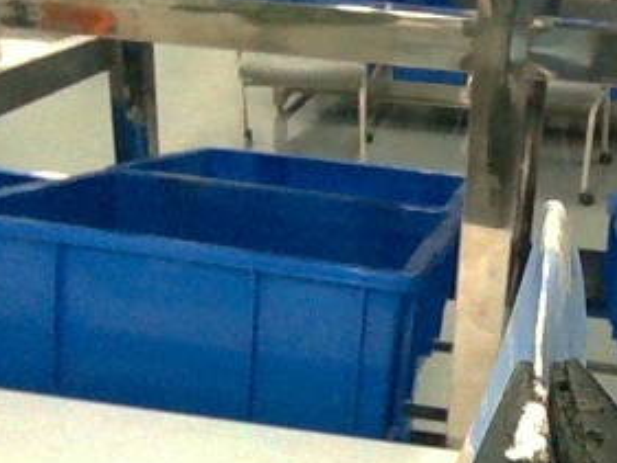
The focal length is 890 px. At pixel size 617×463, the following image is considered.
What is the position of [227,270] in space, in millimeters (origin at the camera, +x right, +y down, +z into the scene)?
(-68, 34, 799)

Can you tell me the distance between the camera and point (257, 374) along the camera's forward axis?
815mm

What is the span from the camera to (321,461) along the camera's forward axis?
0.702 m

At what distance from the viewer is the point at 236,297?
0.803 metres

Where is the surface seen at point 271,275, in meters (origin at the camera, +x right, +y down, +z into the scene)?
(-0.030, 0.038, 0.788)

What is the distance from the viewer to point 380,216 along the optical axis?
3.599ft

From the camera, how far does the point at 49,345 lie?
0.865m

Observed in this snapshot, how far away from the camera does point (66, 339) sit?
860mm

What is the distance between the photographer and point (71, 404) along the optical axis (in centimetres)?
78.7

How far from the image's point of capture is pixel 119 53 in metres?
1.457

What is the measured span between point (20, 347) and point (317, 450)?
1.043 ft

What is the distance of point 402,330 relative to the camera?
2.545ft

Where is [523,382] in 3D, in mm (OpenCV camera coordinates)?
(21, 15, 86)
